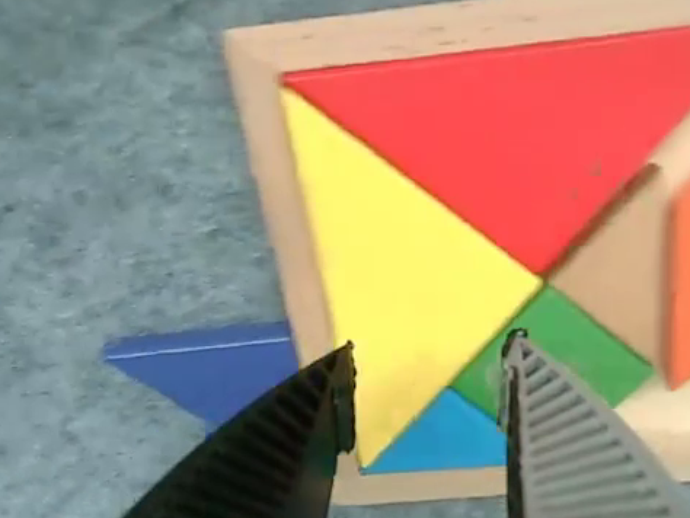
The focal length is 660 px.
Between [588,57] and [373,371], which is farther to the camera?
[373,371]

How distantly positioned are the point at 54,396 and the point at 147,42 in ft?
0.311

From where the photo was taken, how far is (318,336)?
6.10 inches

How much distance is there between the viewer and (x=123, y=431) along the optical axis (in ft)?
0.590

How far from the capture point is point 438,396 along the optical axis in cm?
15.8

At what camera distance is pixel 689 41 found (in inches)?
4.90

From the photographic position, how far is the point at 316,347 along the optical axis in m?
0.156

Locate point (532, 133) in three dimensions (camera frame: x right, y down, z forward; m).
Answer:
(0.038, -0.026, 0.133)

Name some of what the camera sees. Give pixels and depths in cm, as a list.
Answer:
- tray (284, 198): 14.3 cm

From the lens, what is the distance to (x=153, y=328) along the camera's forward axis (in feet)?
0.548

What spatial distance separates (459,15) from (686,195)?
6.1 centimetres

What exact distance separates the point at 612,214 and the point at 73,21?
0.120 metres

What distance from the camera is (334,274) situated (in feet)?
0.486

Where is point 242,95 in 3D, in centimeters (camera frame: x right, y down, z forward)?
(-2.1, -3.3, 13.6)

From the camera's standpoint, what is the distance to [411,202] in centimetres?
13.9

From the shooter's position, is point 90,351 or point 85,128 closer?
point 85,128

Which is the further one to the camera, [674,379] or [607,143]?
[674,379]

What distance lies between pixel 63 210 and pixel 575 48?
0.385ft
